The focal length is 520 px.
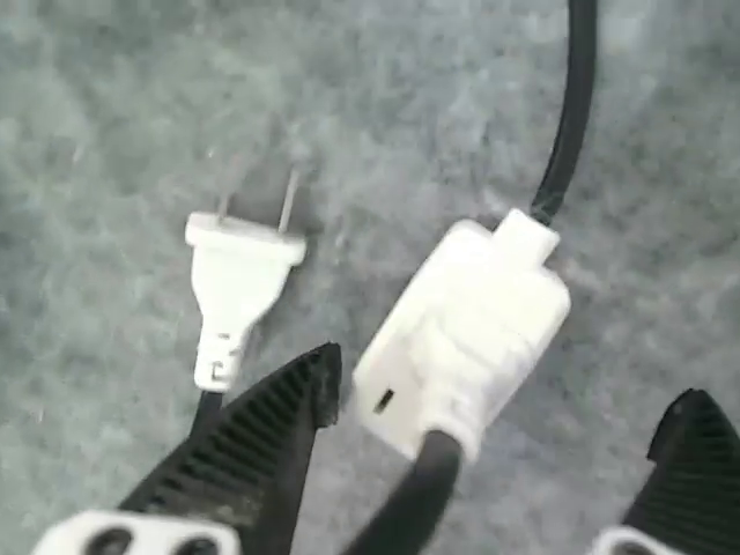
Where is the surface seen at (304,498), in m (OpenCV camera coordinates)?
(-0.020, 0.059, 0.141)

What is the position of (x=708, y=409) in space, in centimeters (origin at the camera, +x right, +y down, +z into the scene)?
(6.5, 2.6, 10.4)

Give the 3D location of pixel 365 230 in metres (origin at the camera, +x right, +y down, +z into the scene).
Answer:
(-0.003, -0.011, 0.116)

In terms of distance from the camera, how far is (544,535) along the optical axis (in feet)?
0.474

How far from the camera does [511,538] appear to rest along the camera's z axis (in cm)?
14.5

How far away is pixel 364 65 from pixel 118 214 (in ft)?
0.203

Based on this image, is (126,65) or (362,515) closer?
(126,65)

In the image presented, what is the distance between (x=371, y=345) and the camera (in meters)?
0.117

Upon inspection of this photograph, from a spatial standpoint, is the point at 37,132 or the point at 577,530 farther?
the point at 577,530

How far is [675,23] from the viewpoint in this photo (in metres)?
0.102

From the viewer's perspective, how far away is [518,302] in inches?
4.22

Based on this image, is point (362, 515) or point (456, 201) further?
point (362, 515)

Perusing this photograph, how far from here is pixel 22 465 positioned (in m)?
0.136

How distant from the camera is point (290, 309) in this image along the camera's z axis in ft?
0.400

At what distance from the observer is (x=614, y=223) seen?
11.6cm

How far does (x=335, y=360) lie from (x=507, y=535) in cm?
7.2

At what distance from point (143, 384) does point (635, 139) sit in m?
0.126

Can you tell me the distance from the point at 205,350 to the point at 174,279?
1.8 centimetres

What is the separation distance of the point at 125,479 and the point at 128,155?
0.277 feet

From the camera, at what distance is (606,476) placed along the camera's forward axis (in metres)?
0.138

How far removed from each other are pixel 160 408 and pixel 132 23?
0.087 meters
